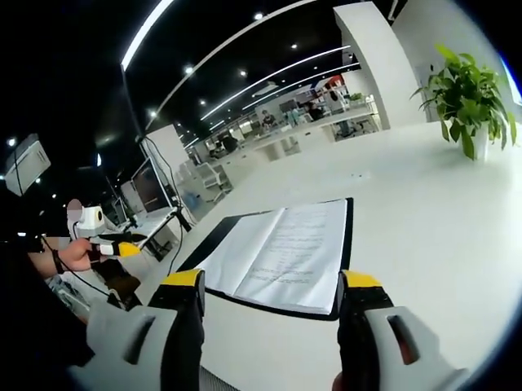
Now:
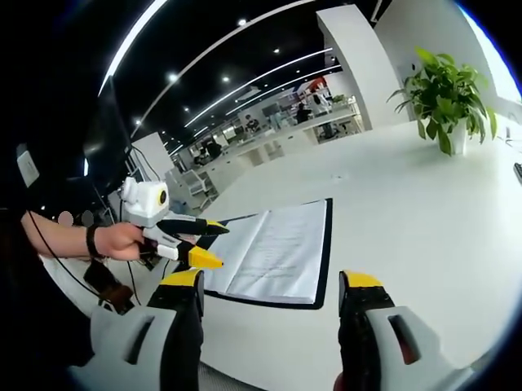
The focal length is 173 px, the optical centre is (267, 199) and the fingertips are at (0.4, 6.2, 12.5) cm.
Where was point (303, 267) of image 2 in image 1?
[321, 273]
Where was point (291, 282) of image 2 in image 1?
[307, 289]
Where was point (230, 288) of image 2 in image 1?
[239, 290]
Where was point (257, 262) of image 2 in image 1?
[270, 264]
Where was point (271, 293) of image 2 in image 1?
[284, 300]
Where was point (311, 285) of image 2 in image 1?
[329, 294]
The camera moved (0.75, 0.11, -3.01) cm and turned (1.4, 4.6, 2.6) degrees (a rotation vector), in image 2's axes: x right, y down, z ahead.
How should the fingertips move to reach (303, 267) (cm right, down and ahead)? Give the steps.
Same point in image 1: (321, 273)
Lens distortion: small
Without the rotation = (321, 273) rotated by (-1.4, -4.6, -2.6) degrees = (310, 274)
Shift in x = 310 - 303 = 7 px, too small to triangulate
Estimated depth ~ 29.1 cm
Right of the camera ~ 6.6 cm
Down from the camera ~ 12.5 cm
Offset = (right, down, depth) - fingertips = (6.6, 12.5, 29.1) - (0.4, 6.2, 12.5) = (6.2, 6.3, 16.6) cm
Between the fingers? no
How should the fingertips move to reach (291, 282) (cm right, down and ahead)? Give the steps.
Same point in image 1: (307, 289)
Lens distortion: too large to triangulate
Estimated depth ~ 27.0 cm
Right of the camera ~ 4.1 cm
Down from the camera ~ 14.3 cm
Offset = (right, down, depth) - fingertips = (4.1, 14.3, 27.0) - (0.4, 6.2, 12.5) = (3.7, 8.1, 14.5) cm
Between the fingers? no
